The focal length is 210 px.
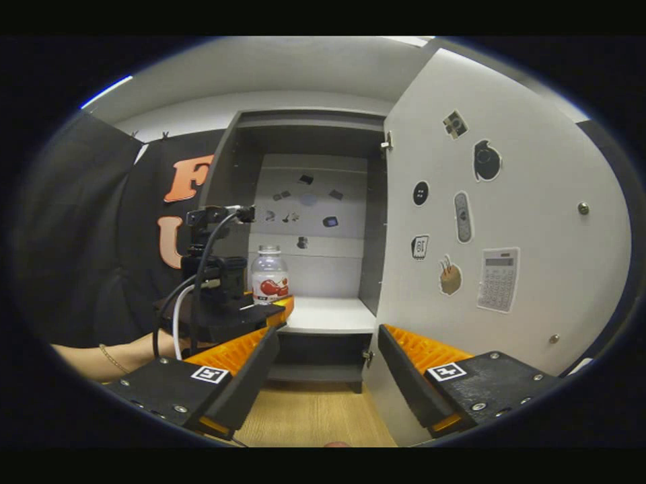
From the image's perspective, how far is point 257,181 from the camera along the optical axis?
664 millimetres

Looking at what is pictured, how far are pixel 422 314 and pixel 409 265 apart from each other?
0.091 m

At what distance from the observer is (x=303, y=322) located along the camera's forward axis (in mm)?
424

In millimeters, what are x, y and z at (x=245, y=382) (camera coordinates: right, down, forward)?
(-38, 76, 69)

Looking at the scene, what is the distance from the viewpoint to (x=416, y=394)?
0.057m

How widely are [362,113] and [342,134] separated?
9.9 centimetres

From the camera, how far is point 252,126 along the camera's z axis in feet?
1.370

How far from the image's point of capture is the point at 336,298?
64.9 centimetres

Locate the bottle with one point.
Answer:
(269, 275)

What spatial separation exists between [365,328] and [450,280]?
0.262m

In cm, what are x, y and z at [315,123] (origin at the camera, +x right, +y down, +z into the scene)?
(-2.0, -34.8, 43.0)

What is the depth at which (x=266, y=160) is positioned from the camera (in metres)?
0.676

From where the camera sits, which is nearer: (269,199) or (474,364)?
(474,364)

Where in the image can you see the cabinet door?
[500, 222]

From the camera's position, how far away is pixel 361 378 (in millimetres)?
391

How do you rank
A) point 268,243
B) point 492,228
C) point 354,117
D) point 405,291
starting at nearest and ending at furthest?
point 492,228 < point 405,291 < point 354,117 < point 268,243

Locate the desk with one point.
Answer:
(311,417)

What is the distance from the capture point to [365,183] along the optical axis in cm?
68.9

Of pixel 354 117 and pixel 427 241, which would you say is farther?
pixel 354 117

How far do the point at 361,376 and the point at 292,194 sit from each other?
66.7 cm
